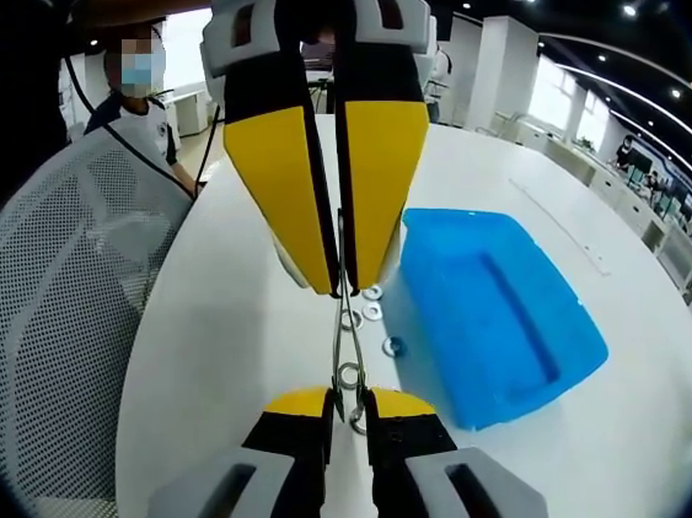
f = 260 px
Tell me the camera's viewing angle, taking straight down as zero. 48°.
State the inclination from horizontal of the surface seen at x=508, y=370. 1°.
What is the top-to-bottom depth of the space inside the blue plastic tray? 50 mm.
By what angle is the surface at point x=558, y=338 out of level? 84°.
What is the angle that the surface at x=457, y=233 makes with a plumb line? 5°.
